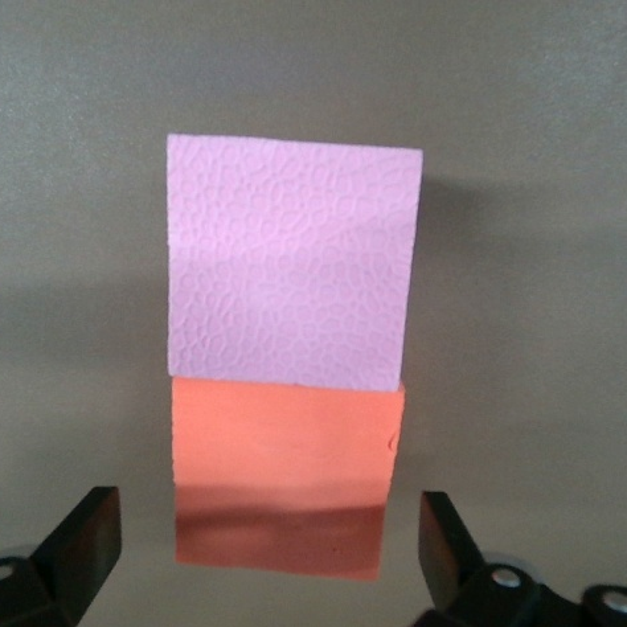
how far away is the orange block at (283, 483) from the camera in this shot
Approximately 14.0 cm.
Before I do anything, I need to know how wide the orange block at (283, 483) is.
Looks like 6.0 cm.
